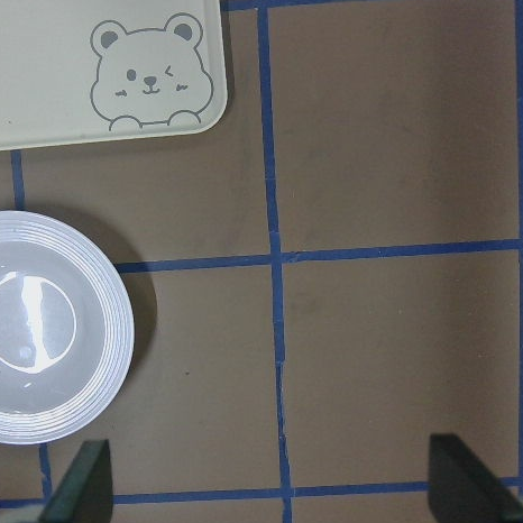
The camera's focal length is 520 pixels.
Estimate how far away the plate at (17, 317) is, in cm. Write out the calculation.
Actual size: about 22.4 cm
Edges: (16, 212), (16, 443)
Size in the image = 443 - 212 = 231 px
Distance from the camera = focal length * actual size / size in the image = 520 * 22.4 / 231 = 50.4 cm
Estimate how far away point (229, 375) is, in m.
0.52
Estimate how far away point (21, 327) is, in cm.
51.7
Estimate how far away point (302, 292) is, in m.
0.51
